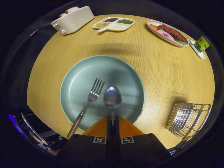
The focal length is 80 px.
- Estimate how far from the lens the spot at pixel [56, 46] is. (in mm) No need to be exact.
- 253 millimeters.
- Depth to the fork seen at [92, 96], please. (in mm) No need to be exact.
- 177 millimeters.
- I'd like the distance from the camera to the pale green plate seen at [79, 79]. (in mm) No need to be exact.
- 188 millimeters.
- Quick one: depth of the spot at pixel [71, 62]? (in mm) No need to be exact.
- 214 millimeters.
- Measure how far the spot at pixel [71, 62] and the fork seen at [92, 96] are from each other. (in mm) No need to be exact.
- 144 millimeters.
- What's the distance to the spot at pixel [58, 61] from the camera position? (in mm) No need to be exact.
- 226 millimeters.
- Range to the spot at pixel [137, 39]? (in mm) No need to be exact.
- 201 millimeters.
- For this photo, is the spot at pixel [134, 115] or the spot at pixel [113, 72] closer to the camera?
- The spot at pixel [134, 115].
